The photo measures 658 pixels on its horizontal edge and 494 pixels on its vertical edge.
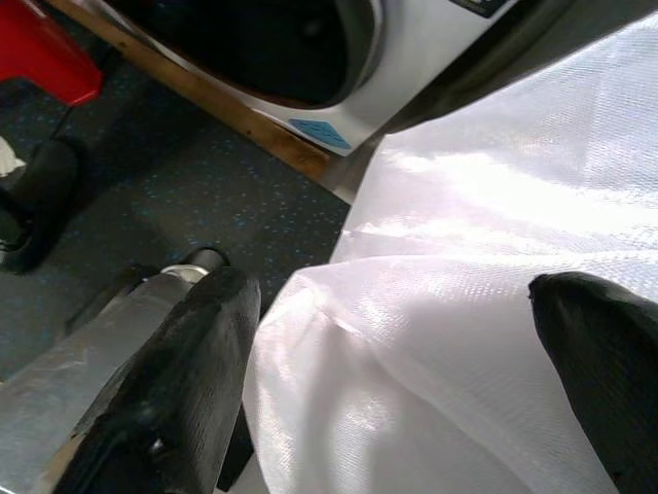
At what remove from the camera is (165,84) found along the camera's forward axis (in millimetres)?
659

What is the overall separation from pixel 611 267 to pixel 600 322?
0.047 meters

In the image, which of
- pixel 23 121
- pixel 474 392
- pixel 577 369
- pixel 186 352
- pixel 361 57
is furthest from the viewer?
pixel 23 121

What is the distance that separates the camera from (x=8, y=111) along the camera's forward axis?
62.0 centimetres

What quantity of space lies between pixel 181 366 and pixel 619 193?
0.130 m

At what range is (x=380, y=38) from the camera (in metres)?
0.340

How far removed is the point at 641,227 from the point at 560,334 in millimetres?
50

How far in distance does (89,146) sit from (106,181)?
6.0cm

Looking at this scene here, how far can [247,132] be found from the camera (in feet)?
2.430

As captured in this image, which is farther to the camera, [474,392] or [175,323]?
[474,392]

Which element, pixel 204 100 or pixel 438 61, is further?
pixel 204 100

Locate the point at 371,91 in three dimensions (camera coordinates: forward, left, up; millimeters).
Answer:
(436, -42, 161)

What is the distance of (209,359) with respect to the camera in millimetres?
69

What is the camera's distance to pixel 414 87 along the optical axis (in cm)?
39.4

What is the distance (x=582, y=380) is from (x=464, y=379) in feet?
0.106

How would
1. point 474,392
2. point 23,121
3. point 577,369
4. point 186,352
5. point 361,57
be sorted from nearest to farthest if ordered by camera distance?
point 186,352
point 577,369
point 474,392
point 361,57
point 23,121

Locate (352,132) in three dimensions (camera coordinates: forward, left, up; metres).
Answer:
(0.587, -0.028, 0.158)

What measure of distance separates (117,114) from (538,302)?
0.706 m

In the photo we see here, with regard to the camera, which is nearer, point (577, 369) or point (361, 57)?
point (577, 369)

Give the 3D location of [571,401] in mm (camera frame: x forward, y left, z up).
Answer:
(90, -52, -34)

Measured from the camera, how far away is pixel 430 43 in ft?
1.050

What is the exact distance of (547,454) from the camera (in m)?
0.091

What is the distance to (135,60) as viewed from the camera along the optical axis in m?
0.719
